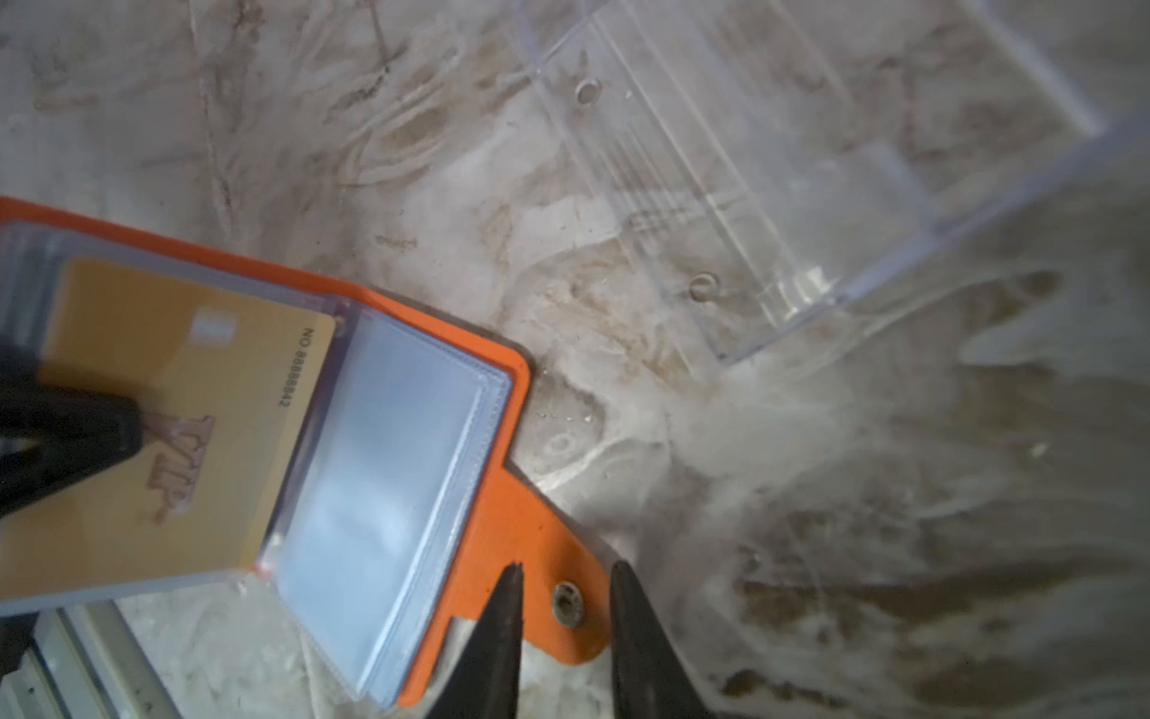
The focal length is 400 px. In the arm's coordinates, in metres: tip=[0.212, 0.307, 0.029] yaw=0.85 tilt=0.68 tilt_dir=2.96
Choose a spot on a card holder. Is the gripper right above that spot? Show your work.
Card holder: pixel (498, 517)
Going straight down, the gripper lands at: (581, 567)
Error right in the image ≈ -0.023 m
Error up in the image ≈ 0.010 m
Image right, in the arm's axes = (cos(yaw), sin(yaw)) = (cos(0.85), sin(0.85)) = (0.660, 0.751)
Image up, in the arm's axes = (-sin(yaw), cos(yaw)) = (-0.751, 0.660)
Move = error right · image right + error up · image up = -0.023 · (0.660, 0.751) + 0.010 · (-0.751, 0.660) = (-0.023, -0.011) m
New position = tip + move = (0.212, 0.307) + (-0.023, -0.011) = (0.189, 0.296) m
Distance to move = √((-0.023)² + (-0.011)²) = 0.025 m
Lined up (within 0.02 m)? 0.025 ≥ 0.02, so no
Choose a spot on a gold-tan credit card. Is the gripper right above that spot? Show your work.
Gold-tan credit card: pixel (186, 405)
Going straight down, the gripper lands at: (581, 567)
Error right in the image ≈ -0.100 m
Error up in the image ≈ 0.040 m
Image right, in the arm's axes = (cos(yaw), sin(yaw)) = (cos(0.85), sin(0.85)) = (0.660, 0.751)
Image up, in the arm's axes = (-sin(yaw), cos(yaw)) = (-0.751, 0.660)
Move = error right · image right + error up · image up = -0.100 · (0.660, 0.751) + 0.040 · (-0.751, 0.660) = (-0.096, -0.049) m
New position = tip + move = (0.212, 0.307) + (-0.096, -0.049) = (0.116, 0.258) m
Distance to move = √((-0.096)² + (-0.049)²) = 0.108 m
Lined up (within 0.02 m)? 0.108 ≥ 0.02, so no
